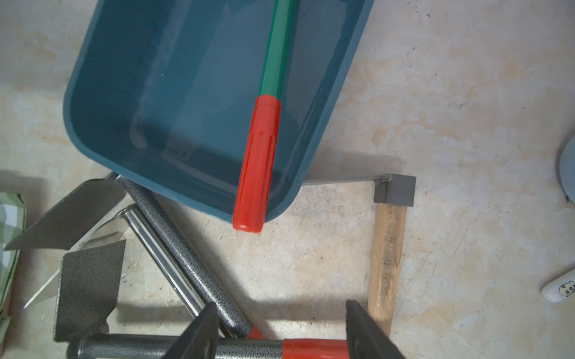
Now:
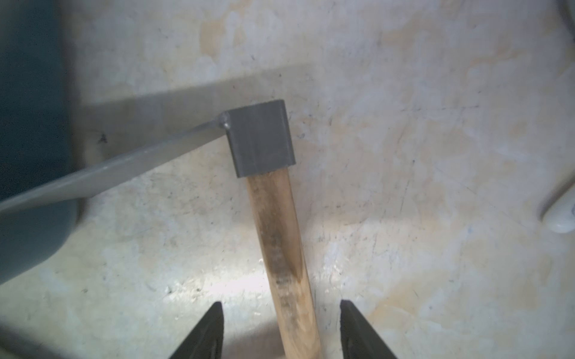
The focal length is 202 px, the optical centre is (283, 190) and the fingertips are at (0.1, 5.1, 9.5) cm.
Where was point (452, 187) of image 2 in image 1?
[487, 252]
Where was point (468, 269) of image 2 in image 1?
[489, 307]
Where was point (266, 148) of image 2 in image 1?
[403, 194]
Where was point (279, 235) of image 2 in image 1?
[394, 238]
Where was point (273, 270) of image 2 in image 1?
[385, 256]
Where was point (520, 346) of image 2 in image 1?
out of view
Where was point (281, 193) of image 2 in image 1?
[402, 218]
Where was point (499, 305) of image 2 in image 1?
[508, 341]
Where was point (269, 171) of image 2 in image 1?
[400, 205]
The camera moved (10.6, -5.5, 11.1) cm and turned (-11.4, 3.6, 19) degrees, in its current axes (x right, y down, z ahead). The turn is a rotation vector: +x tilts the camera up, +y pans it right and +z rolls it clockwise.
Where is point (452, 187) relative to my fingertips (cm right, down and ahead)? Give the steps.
In image 1: (487, 252)
Lens distortion: small, but non-square pixels can throw off triangulation
Depth ≈ 13.0 cm
Right of the camera = (x - centre x) * depth / focal length = (452 - 283) * 13.0 / 202 = 10.9 cm
Down from the camera = (y - centre y) * depth / focal length = (187 - 190) * 13.0 / 202 = -0.2 cm
Offset = (right, down, depth) - fingertips = (10.9, -0.2, 13.0) - (0.1, 5.1, 9.5) = (10.8, -5.3, 3.5) cm
Between the fingers? no
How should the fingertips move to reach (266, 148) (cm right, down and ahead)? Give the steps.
In image 1: (403, 194)
Lens distortion: small
Corrected for the turn = (403, 194) rotated by (11.4, -3.6, -19) degrees = (379, 117)
Parallax in x = 379 - 266 = 113 px
Pixels from centre = 379 - 283 = 96 px
Depth = (focal length * move right - pixels from centre * move ahead) / parallax = (202 * 10.6 - 96 * 11.1) / 113 = (2141.2 - 1065.6) / 113 = 1075.6 / 113 = 9.5 cm
Right of the camera ≈ -0.8 cm
Down from the camera ≈ -1.8 cm
Offset = (right, down, depth) - fingertips = (-0.8, -1.8, 9.5) - (0.1, 5.1, 9.5) = (-0.9, -6.9, 0.0) cm
Between the fingers? no
